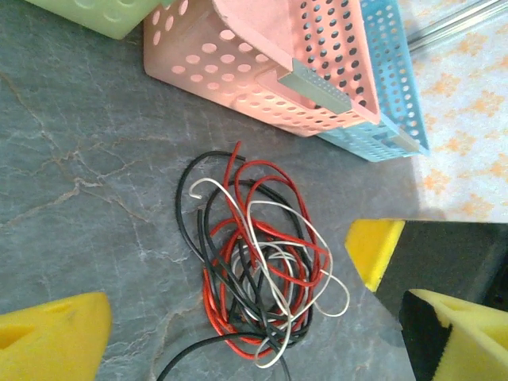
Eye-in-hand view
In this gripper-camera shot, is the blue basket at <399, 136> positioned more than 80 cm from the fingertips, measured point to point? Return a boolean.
false
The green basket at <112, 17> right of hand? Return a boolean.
false
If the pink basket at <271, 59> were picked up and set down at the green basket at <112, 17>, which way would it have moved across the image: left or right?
left
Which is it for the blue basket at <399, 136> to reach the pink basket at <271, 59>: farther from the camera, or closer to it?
closer
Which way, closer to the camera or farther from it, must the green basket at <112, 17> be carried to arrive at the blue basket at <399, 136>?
farther
